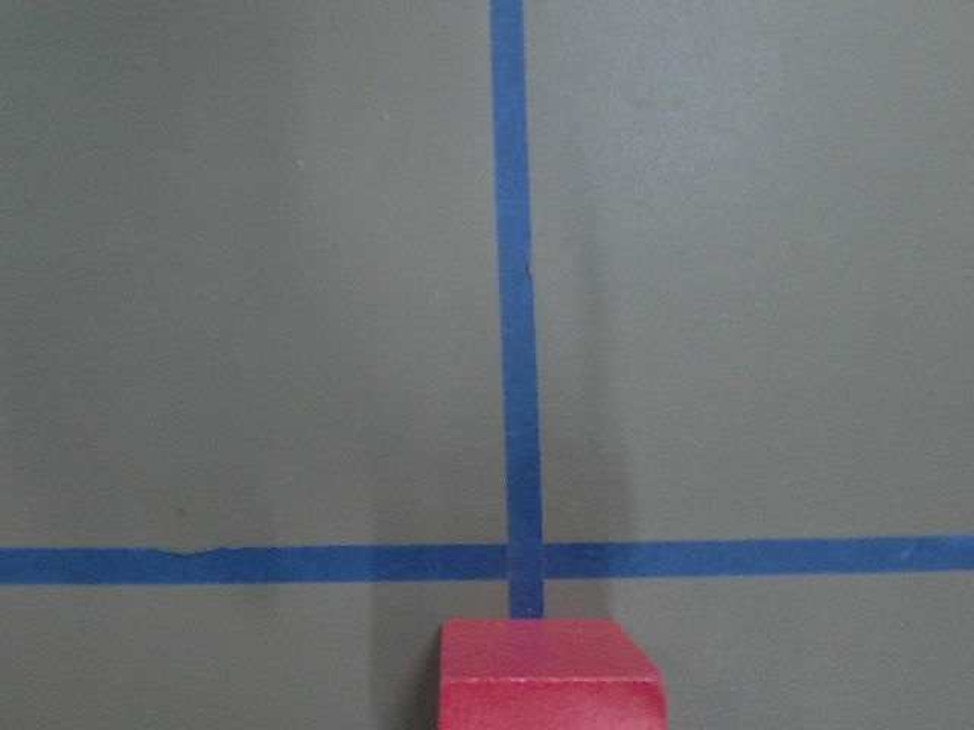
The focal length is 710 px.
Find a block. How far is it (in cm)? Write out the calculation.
Pixel: (563, 680)
Opposite edges: (442, 674), (661, 674)
Size in the image = 661 - 442 = 219 px
Physical size ≈ 5.7 cm
Depth = focal length · physical size / size in the image = 710 · 5.7 / 219 = 18.5 cm
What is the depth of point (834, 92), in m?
0.250
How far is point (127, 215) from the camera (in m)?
0.235
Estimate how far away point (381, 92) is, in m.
0.243
